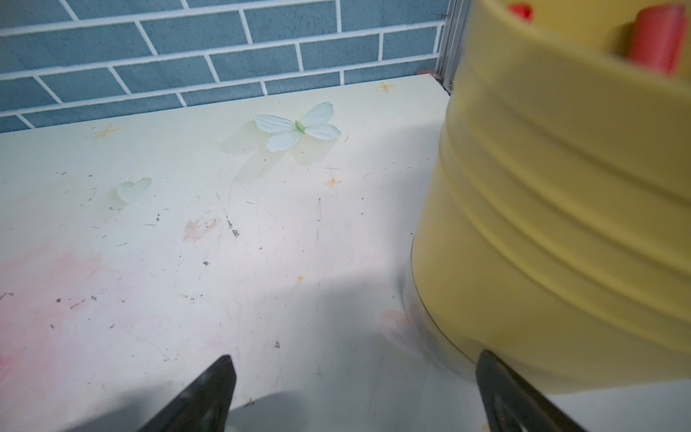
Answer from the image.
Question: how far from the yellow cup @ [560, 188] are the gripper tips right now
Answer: 0.082 m.

